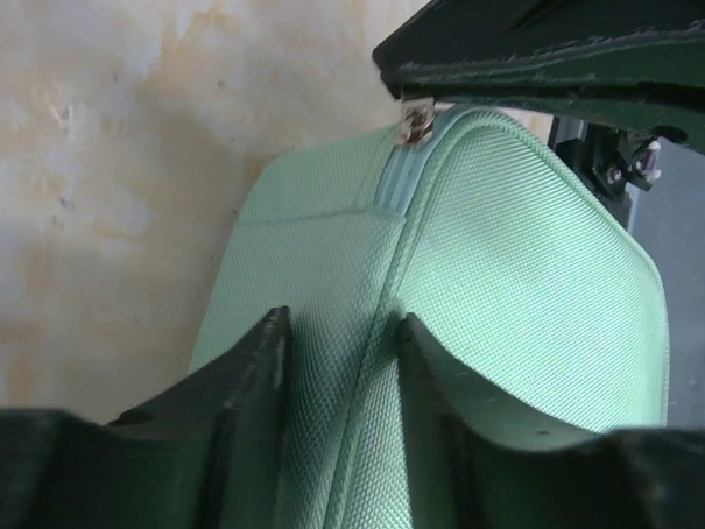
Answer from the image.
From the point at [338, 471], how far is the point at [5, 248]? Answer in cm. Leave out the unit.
11.8
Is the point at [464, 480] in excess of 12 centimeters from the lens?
No
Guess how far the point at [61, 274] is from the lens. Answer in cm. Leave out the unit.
15.8
